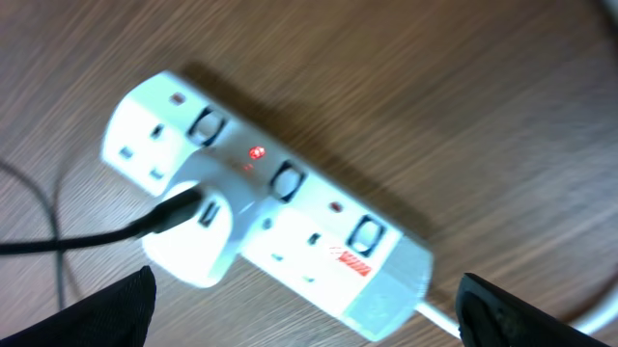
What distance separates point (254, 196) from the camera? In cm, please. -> 15.8 cm
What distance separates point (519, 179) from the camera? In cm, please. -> 17.6 cm
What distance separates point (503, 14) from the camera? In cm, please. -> 16.0 cm
